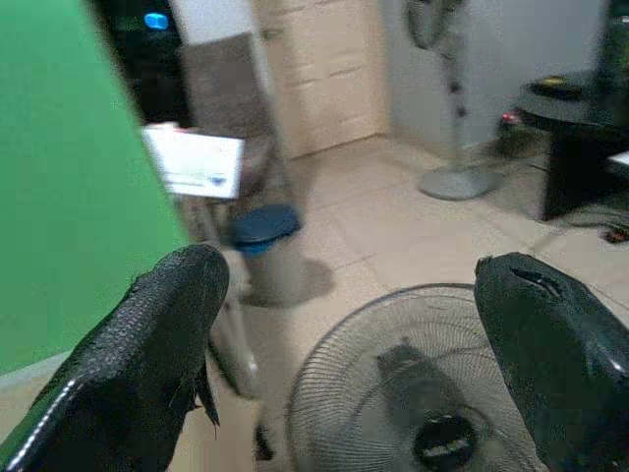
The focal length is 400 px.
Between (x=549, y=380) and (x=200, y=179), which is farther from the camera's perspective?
(x=200, y=179)

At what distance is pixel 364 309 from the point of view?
57.3cm

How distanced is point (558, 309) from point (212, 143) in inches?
26.01

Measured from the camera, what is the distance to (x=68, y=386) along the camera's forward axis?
0.055 m

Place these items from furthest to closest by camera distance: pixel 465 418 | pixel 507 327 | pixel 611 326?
pixel 465 418, pixel 507 327, pixel 611 326

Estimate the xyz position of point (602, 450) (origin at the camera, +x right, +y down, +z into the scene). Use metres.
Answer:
(0.043, 0.032, 0.060)

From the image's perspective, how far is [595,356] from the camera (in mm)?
60

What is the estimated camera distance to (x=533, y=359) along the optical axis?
0.247ft

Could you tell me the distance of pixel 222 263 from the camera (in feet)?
0.314

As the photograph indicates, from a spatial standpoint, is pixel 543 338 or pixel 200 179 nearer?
pixel 543 338

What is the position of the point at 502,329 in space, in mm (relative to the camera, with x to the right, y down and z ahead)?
(41, 20, 87)

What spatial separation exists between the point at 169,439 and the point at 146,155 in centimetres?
31.3

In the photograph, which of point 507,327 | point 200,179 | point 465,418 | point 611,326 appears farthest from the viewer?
point 200,179

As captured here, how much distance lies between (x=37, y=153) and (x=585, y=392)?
0.382 metres

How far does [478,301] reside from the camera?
10.2 centimetres

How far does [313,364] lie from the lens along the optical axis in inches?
22.00

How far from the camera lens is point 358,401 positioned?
55.0 centimetres

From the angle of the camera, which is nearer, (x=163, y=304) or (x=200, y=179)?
(x=163, y=304)

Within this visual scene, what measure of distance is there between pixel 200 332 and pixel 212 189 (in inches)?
22.93

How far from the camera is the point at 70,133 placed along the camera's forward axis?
31.7 cm

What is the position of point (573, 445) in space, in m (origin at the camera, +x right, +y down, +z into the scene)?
(0.042, 0.034, 0.065)

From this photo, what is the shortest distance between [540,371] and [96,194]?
36.1 cm

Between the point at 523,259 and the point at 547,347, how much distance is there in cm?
2.3
